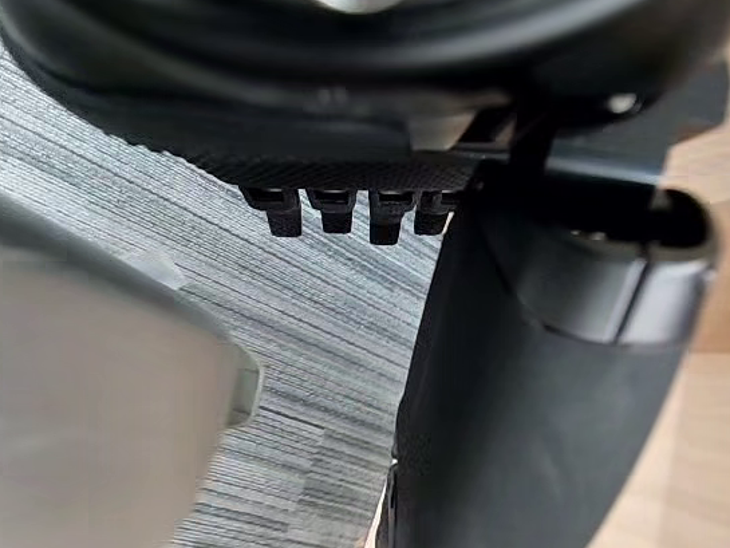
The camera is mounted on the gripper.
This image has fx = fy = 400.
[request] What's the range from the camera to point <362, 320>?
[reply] The camera is 57.1 centimetres from point <362, 320>.
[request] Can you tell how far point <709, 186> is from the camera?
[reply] The camera is 34.8 centimetres from point <709, 186>.
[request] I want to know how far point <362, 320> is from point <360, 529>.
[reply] Just about 28.8 centimetres.
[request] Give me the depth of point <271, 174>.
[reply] 8.6 centimetres.
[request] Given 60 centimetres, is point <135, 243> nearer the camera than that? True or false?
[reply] True.
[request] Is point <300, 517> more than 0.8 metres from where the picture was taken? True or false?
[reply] False.
